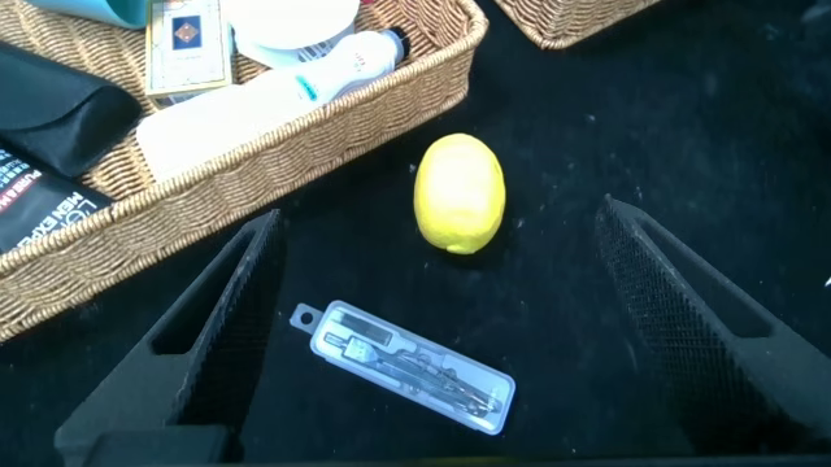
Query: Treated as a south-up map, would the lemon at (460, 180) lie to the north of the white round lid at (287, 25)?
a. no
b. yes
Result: b.
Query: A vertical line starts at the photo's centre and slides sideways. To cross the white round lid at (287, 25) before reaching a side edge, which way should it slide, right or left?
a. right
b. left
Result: b.
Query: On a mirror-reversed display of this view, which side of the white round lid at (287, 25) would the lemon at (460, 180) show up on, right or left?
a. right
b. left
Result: b.
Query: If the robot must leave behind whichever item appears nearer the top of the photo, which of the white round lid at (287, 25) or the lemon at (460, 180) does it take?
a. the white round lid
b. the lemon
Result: b.
